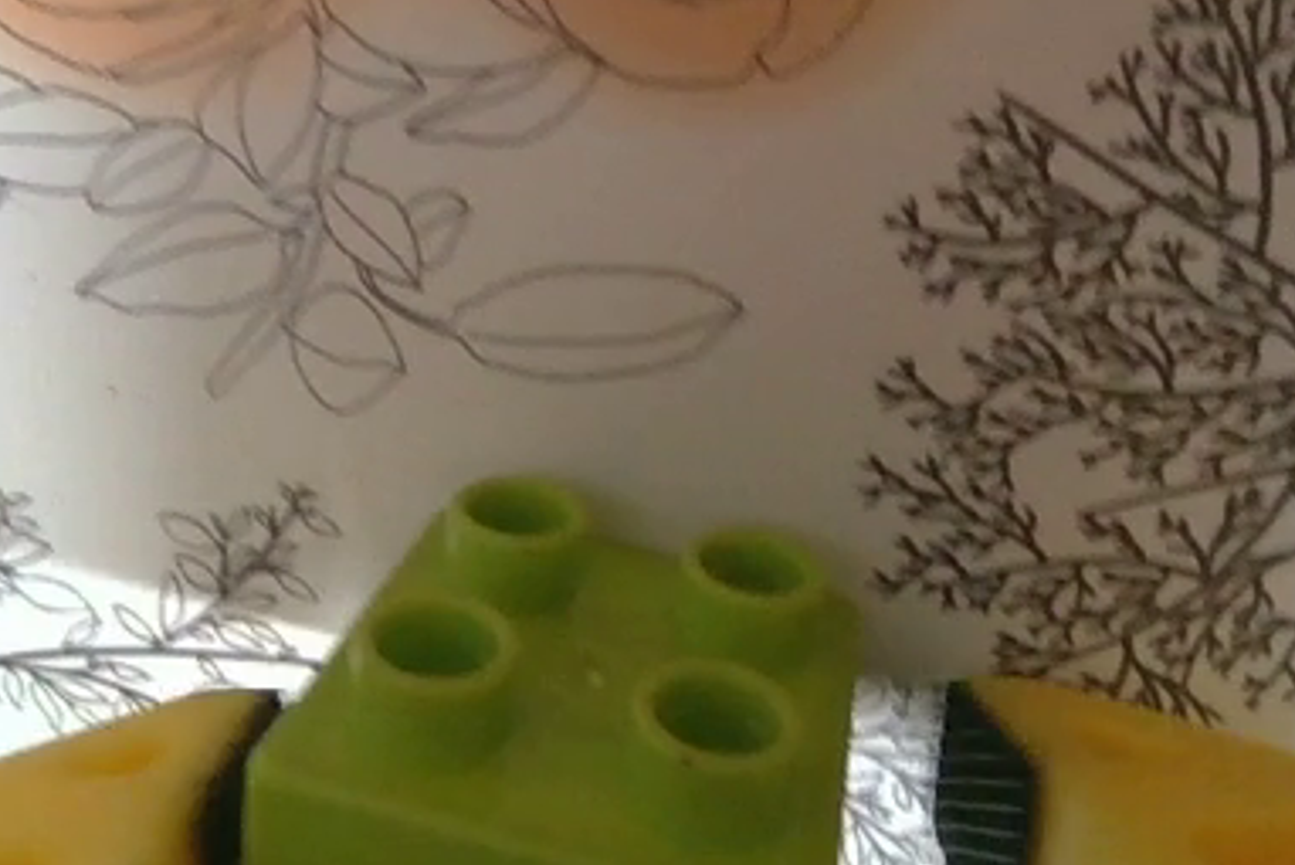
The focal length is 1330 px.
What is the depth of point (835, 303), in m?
0.09
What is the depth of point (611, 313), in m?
0.09
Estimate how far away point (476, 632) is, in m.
0.08
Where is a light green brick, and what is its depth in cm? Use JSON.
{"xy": [544, 788], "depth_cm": 7.0}
